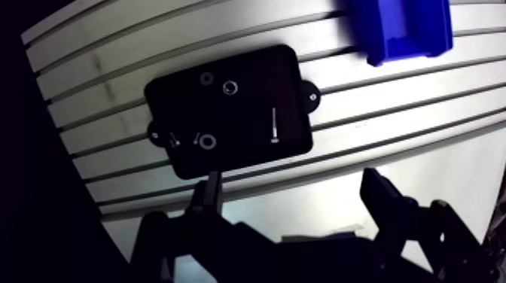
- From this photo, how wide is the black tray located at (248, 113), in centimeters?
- Close to 15.0 cm.
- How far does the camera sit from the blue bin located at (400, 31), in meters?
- Roughly 0.328 m from the viewpoint.
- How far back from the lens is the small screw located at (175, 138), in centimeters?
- 39.5 cm, roughly.
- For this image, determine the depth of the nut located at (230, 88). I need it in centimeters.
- Roughly 36.5 cm.
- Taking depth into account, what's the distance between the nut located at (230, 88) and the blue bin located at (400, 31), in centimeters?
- I get 24.6 cm.
